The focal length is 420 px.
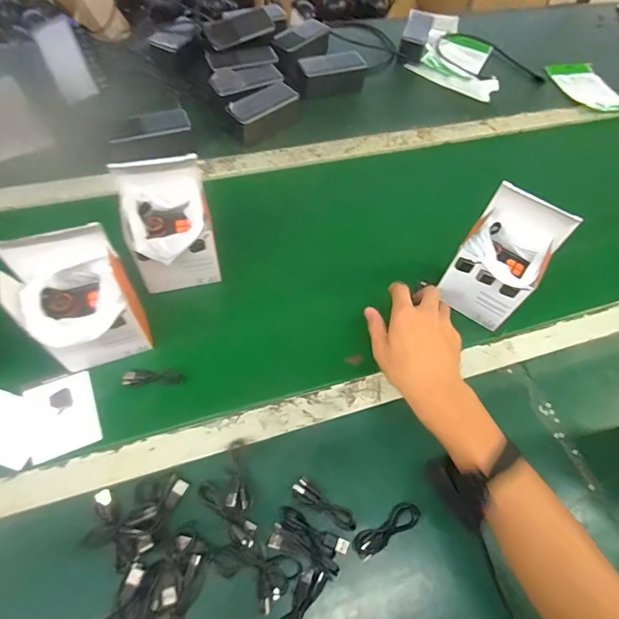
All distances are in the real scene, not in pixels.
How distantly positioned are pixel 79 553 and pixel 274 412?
0.227m

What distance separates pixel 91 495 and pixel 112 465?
0.032 m

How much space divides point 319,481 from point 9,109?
2.382ft

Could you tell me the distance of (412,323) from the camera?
1.443 ft

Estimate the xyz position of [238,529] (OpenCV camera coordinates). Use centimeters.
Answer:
(-7.0, 22.0, 41.6)

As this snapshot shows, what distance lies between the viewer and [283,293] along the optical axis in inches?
24.36

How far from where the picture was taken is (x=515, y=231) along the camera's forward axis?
1.699 ft

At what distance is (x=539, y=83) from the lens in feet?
2.998

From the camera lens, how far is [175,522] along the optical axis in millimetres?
413

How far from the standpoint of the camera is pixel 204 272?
1.795 feet

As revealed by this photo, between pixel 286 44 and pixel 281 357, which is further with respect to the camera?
pixel 286 44

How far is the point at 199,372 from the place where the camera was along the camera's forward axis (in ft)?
1.964

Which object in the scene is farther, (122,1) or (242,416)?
(122,1)

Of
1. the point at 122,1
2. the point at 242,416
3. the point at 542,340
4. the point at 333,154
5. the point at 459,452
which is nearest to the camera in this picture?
the point at 459,452

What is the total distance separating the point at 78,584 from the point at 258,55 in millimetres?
823

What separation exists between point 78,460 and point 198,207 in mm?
304

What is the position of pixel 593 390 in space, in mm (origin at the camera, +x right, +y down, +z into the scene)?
(372, 107, 547)

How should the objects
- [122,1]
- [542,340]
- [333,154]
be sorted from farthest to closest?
1. [122,1]
2. [333,154]
3. [542,340]

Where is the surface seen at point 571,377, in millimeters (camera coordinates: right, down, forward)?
(344, 90, 547)

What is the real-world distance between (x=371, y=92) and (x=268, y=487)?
2.588 feet

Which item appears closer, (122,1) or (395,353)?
(395,353)

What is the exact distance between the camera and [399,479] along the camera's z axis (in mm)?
466

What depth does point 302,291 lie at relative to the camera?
622 millimetres
